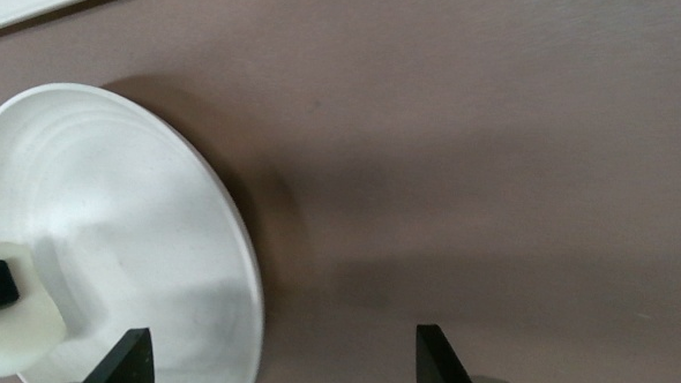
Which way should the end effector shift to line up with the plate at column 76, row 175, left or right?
left
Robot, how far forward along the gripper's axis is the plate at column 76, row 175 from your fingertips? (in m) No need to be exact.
approx. 0.08m
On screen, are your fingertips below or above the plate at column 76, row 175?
below
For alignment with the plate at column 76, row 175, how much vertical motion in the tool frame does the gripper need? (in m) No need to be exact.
up: 0.05m
